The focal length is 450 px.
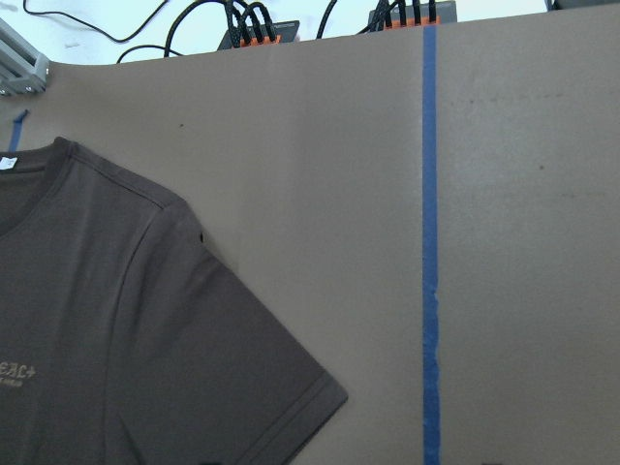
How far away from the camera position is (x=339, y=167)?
1.153ft

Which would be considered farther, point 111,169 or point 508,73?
point 111,169

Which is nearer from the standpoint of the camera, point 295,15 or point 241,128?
point 241,128

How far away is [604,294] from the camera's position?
278mm

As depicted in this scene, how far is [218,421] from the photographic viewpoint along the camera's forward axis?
1.009 ft

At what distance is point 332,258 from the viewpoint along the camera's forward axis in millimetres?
328

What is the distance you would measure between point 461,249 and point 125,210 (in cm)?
27.6

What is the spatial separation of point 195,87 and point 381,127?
0.592 ft

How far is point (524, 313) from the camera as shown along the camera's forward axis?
0.28m

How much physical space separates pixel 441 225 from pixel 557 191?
0.264ft

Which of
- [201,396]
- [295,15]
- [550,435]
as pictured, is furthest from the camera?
[295,15]

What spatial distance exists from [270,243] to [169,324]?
0.10m

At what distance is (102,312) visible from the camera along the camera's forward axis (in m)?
0.36

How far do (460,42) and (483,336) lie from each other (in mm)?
234

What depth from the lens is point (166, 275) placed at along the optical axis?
13.99 inches

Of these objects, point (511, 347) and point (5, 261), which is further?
point (5, 261)

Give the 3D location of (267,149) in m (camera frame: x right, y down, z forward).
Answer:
(-0.036, -0.068, 0.373)

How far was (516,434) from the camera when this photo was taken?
0.865 ft

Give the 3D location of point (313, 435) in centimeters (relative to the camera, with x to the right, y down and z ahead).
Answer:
(0.1, 13.2, 29.0)

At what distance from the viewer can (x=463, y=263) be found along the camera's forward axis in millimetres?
304

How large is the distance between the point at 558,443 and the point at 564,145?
19.5 cm

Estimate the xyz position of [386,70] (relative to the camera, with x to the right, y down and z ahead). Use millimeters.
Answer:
(62, -133, 371)

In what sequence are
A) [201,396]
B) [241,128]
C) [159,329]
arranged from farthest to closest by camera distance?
[241,128] > [159,329] > [201,396]
